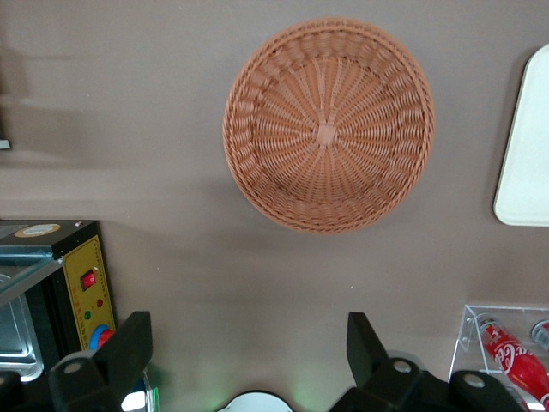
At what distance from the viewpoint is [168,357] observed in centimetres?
65.1

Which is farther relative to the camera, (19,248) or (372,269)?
(372,269)

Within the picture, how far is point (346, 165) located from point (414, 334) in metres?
0.34

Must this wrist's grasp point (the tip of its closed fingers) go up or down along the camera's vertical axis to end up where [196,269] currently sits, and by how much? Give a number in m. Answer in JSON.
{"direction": "down", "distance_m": 0.053}

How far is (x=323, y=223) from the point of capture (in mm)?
509

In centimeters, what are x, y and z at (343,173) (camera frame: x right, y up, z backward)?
(10.4, 5.7, -52.0)

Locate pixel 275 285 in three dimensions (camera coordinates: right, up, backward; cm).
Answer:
(-0.2, -13.3, -59.4)

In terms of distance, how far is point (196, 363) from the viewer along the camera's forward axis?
651mm

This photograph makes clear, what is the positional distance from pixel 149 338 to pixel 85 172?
0.49 metres

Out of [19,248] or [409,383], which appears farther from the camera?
[19,248]

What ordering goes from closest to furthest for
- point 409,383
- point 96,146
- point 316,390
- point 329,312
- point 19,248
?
point 409,383 < point 19,248 < point 96,146 < point 329,312 < point 316,390

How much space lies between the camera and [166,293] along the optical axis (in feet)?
2.00

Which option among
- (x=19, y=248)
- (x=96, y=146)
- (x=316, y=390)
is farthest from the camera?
(x=316, y=390)

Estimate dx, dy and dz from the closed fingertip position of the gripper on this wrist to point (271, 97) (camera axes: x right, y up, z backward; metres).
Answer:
(0.004, 0.220, -0.330)

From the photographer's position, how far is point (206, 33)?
482mm

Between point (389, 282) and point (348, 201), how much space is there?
0.563 feet

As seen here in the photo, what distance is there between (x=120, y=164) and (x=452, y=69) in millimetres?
531

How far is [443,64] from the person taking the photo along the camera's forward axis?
18.81 inches

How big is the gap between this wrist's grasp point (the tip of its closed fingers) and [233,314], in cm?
47.8

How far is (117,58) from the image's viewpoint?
499 mm

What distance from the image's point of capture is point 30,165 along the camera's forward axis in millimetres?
552

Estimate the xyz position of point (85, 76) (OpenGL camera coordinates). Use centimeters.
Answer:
(-29.5, 20.5, -50.8)

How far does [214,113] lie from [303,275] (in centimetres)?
30.7

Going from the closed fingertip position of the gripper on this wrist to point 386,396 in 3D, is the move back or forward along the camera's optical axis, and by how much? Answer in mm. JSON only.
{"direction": "back", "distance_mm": 76}

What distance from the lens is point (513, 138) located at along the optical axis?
498 mm

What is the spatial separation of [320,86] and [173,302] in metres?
0.45

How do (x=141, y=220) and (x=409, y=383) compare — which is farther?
(x=141, y=220)
